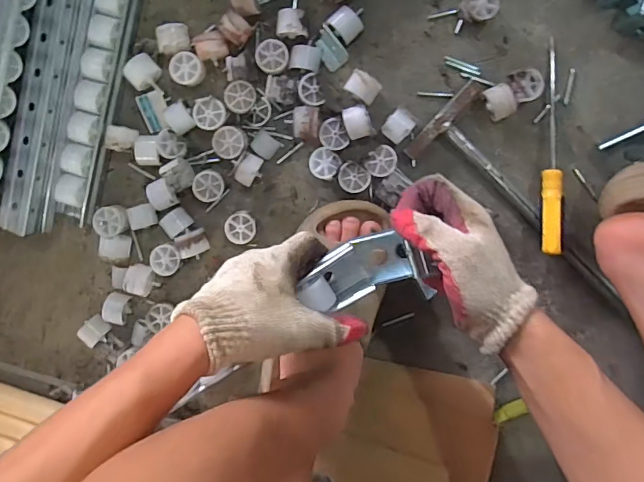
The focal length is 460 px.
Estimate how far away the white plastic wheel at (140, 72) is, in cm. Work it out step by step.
Edges: (129, 58), (155, 86)
Real size ~ 4.3 cm
Apparent size = sqrt((155 - 129)**2 + (86 - 58)**2) = 38 px
Depth = focal length * real size / apparent size = 460 * 4.3 / 38 = 52.1 cm
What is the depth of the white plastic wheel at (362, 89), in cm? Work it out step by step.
Edges: (348, 77), (377, 96)
Real size ~ 3.7 cm
Apparent size = sqrt((377 - 348)**2 + (96 - 77)**2) = 35 px
Depth = focal length * real size / apparent size = 460 * 3.7 / 35 = 48.6 cm
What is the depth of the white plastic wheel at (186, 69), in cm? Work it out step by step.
Edges: (167, 69), (205, 69)
Real size ~ 4.2 cm
Apparent size = 205 - 167 = 38 px
Depth = focal length * real size / apparent size = 460 * 4.2 / 38 = 50.8 cm
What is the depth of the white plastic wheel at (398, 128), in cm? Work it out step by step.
Edges: (409, 112), (386, 138)
Real size ~ 3.7 cm
Apparent size = sqrt((409 - 386)**2 + (138 - 112)**2) = 35 px
Depth = focal length * real size / apparent size = 460 * 3.7 / 35 = 48.6 cm
